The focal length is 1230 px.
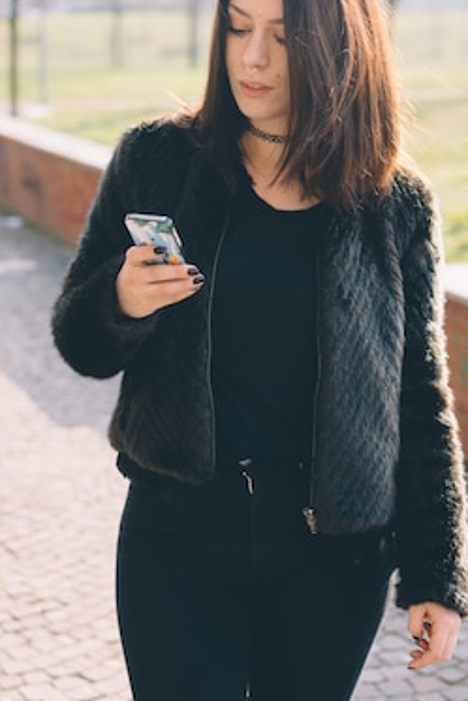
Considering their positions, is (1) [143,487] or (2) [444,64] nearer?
(1) [143,487]

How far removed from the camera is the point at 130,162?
7.48ft

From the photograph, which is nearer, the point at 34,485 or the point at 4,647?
the point at 4,647

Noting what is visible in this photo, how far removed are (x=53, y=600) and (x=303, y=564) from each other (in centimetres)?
250

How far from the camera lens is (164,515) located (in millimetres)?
2144

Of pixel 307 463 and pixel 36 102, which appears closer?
pixel 307 463

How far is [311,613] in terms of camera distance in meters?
2.15

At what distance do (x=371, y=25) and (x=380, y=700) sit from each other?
91.0 inches

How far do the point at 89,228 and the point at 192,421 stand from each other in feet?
1.51

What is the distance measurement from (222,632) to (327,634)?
0.61 feet

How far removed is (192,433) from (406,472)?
0.44m

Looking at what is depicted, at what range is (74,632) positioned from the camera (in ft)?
13.9

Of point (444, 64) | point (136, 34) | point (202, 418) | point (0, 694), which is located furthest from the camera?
point (136, 34)

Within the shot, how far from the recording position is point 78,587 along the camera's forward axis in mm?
4567

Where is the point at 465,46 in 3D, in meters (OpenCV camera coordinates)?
(8.29, -10.90, 43.74)

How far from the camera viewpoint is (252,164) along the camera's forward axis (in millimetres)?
2277

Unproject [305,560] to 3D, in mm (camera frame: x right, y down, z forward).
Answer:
(123, 361, 2138)

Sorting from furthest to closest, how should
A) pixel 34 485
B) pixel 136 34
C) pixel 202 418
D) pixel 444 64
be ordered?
pixel 136 34
pixel 444 64
pixel 34 485
pixel 202 418

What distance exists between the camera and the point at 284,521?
2117 millimetres

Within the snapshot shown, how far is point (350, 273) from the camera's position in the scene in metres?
2.14

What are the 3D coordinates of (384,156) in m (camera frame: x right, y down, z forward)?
(0.28, -0.36, 2.27)

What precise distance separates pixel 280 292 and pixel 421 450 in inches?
15.9

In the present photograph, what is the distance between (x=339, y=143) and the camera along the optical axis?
217 centimetres
